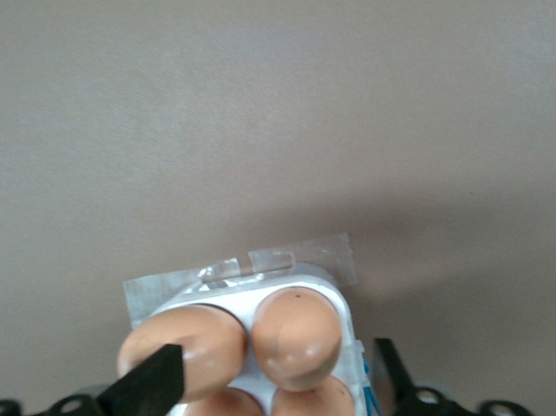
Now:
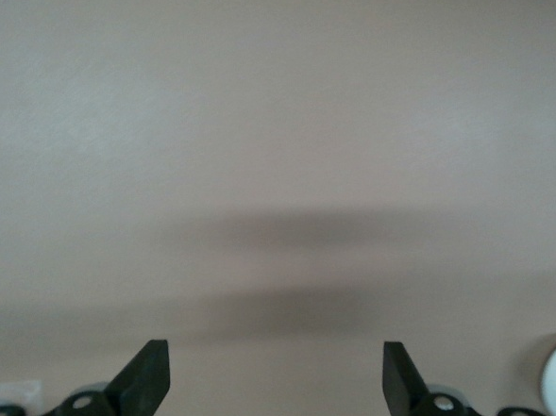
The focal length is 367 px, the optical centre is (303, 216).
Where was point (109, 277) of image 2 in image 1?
[409, 80]
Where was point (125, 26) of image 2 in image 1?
out of view
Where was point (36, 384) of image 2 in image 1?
[341, 244]
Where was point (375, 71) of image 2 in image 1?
out of view
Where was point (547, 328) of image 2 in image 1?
out of view
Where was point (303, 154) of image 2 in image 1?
out of view
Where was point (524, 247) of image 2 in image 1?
out of view
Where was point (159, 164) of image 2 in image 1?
out of view
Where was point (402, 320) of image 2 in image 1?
out of view
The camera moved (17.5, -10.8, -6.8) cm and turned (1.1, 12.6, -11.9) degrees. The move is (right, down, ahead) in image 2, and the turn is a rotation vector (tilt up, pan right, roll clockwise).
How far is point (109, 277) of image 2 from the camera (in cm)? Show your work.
In image 1: (409, 80)
Lens distortion: small
Without the rotation = (409, 80) rotated by (-1.1, -12.6, 11.9) degrees = (349, 109)
Parallax in x = 349 - 109 = 240 px
Pixels from centre = 349 - 303 = 46 px
Depth = (focal length * move right - pixels from centre * move ahead) / parallax = (367 * 17.5 - 46 * (-6.8)) / 240 = (6422.5 - (-312.8)) / 240 = 6735.3 / 240 = 28.1 cm
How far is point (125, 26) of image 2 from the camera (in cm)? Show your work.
In image 1: out of view, so can't triangulate
Depth: about 25.8 cm
